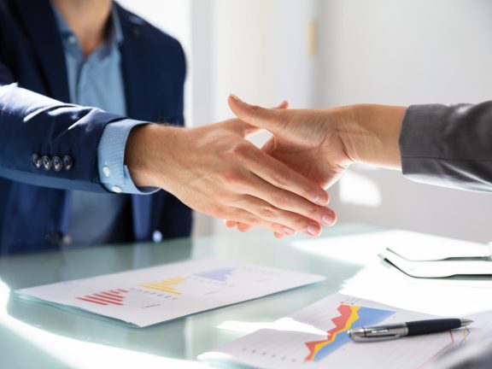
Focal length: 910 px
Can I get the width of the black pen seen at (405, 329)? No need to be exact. Close to 1 centimetre.
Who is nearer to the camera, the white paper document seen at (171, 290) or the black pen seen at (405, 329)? the black pen
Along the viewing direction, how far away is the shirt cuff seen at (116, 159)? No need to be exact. It's roughly 108 centimetres from the lens.
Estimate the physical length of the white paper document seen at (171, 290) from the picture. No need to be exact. close to 34 centimetres
